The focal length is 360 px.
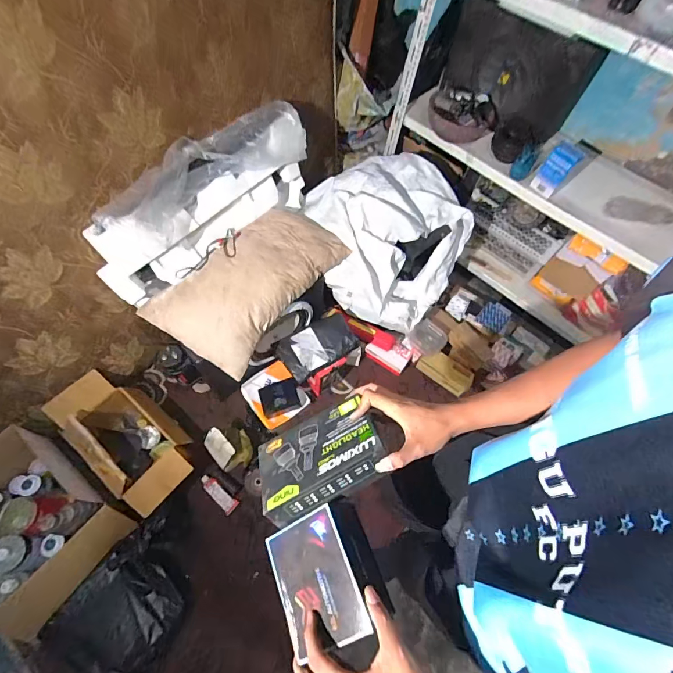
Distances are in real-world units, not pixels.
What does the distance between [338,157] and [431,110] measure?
585mm

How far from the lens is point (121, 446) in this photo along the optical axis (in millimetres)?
1192

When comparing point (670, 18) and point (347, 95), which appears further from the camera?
point (347, 95)

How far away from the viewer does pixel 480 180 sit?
1473 millimetres

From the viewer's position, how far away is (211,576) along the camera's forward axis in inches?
45.30

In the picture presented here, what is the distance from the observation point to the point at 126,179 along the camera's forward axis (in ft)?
3.286

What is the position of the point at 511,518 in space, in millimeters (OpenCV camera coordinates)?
(178, 185, 369)

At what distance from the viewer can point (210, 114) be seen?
1.078 metres

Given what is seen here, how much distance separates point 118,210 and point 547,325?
5.424 ft

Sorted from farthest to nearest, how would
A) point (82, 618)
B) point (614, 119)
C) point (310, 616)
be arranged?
1. point (614, 119)
2. point (82, 618)
3. point (310, 616)

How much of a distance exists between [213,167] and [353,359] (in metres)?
0.869

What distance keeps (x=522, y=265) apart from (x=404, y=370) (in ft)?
2.356

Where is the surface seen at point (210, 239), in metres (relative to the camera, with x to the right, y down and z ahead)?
(-0.420, -0.324, 1.207)

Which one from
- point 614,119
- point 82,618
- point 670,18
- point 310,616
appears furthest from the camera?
point 614,119

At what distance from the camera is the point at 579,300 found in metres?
1.536

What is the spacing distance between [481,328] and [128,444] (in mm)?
1405

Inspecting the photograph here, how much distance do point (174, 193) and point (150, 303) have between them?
346 millimetres

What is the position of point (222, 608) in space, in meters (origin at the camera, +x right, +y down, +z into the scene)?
(-0.351, 0.842, 1.122)

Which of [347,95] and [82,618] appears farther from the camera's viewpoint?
[347,95]

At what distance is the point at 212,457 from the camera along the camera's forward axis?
1310 mm

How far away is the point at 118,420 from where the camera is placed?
134.2 cm

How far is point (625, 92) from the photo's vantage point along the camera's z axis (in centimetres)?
128.6
